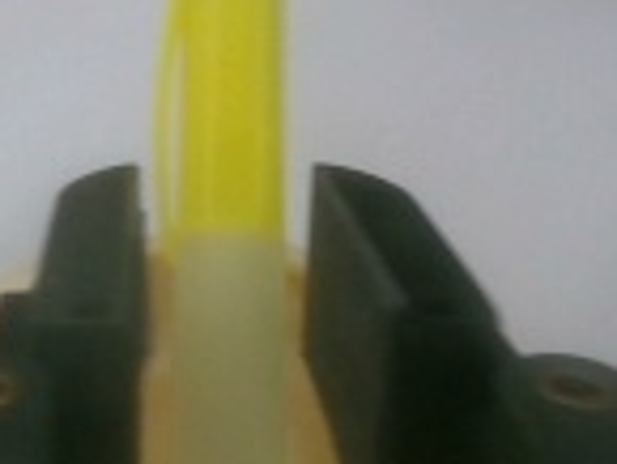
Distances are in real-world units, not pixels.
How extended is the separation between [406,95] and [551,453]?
0.306 metres

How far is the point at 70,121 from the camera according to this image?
0.323m

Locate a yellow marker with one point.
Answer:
(223,253)

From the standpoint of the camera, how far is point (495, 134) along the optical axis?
1.155 feet

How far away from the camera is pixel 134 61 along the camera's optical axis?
1.177 feet

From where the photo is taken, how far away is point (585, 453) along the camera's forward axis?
0.068 meters

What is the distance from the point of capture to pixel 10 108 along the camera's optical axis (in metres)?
0.324

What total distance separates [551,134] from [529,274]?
0.081 meters

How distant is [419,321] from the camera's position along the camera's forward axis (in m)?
0.081

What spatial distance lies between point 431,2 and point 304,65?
0.291 feet

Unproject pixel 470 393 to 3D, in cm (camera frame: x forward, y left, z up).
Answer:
(8.1, -1.3, -1.3)

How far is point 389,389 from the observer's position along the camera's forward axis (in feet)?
0.268

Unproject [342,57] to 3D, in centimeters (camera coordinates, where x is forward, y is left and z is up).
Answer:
(38.3, -1.2, 7.1)

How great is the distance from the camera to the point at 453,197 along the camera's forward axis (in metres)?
0.319
